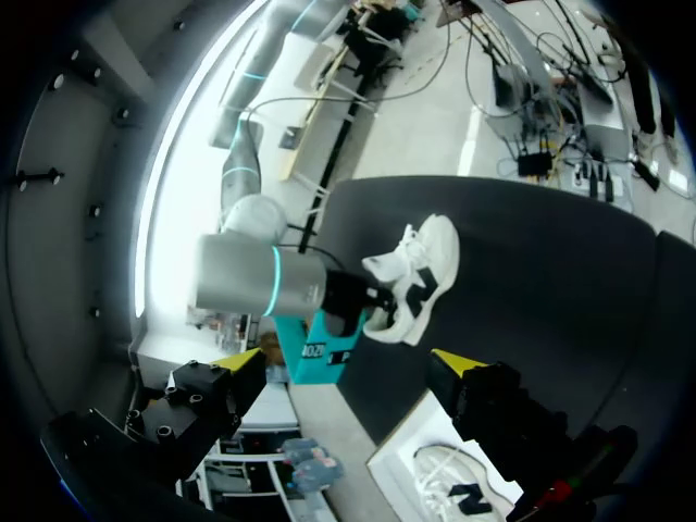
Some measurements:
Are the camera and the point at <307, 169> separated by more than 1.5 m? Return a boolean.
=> True
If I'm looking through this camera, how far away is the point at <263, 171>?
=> Approx. 2.78 m.
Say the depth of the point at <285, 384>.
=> Approx. 3.25 m.
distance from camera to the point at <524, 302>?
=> Approx. 0.29 m.
